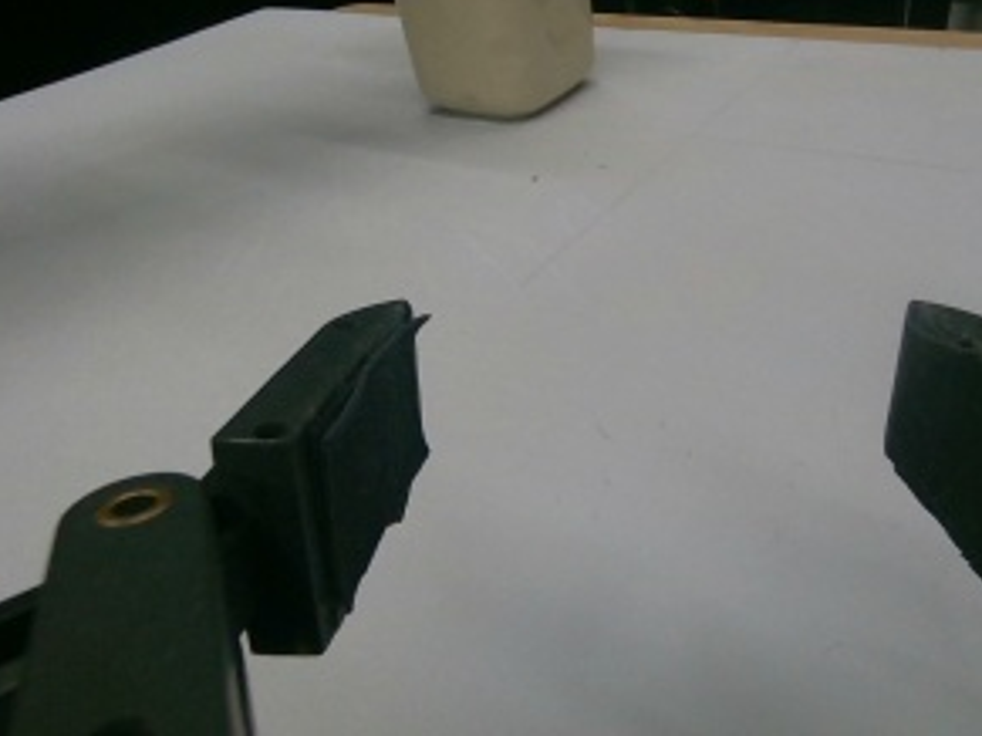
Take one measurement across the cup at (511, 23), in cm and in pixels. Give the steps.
True size ≈ 9.6 cm
Edge pixels: (403, 23), (592, 23)
Size in pixels = 592 - 403 = 189 px
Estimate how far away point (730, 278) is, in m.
0.244
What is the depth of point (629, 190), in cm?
30.1
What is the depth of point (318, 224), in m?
0.309
